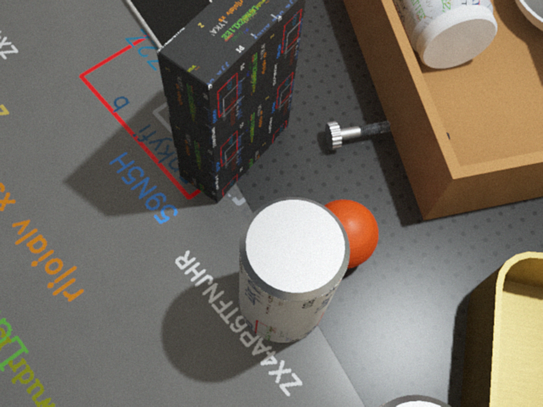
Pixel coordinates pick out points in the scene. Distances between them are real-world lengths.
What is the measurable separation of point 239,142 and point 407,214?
0.156 m

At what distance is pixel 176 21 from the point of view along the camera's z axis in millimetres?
563

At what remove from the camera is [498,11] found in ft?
1.953

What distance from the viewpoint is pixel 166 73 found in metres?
0.371

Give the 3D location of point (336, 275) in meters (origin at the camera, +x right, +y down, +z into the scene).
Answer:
(0.038, 0.042, 0.347)

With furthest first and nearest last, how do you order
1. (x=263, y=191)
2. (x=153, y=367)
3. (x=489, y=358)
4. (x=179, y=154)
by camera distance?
(x=263, y=191), (x=179, y=154), (x=153, y=367), (x=489, y=358)

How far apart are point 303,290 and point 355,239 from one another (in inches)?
4.17

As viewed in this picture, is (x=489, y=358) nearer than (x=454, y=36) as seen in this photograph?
Yes

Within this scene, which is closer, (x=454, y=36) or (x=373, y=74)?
(x=454, y=36)

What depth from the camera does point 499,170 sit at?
43.6cm

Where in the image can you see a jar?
[447, 29]

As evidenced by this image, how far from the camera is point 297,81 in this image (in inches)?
21.68

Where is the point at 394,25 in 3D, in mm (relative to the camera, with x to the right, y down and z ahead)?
(100, -145, 487)

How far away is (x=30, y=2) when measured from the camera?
0.574m

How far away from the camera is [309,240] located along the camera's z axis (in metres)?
0.354

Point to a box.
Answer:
(230, 87)

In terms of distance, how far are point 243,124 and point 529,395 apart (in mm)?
288

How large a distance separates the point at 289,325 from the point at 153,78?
0.273 m

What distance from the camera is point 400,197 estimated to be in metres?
0.506
